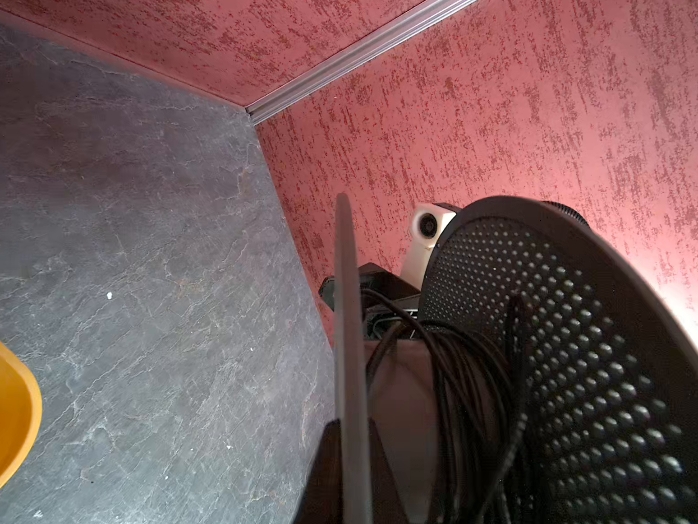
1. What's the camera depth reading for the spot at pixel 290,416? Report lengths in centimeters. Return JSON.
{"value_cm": 57.0}
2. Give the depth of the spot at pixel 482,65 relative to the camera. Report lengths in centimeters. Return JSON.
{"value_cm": 63.3}
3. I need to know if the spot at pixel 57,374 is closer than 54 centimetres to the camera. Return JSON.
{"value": true}
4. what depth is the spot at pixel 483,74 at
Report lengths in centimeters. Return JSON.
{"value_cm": 63.6}
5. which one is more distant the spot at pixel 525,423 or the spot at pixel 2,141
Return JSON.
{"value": "spot at pixel 2,141"}
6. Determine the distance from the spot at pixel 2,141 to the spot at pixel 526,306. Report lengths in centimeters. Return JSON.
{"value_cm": 44.6}
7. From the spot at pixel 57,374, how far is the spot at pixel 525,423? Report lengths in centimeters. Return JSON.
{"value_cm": 37.6}
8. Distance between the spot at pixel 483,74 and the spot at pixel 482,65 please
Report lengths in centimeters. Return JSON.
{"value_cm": 1.7}
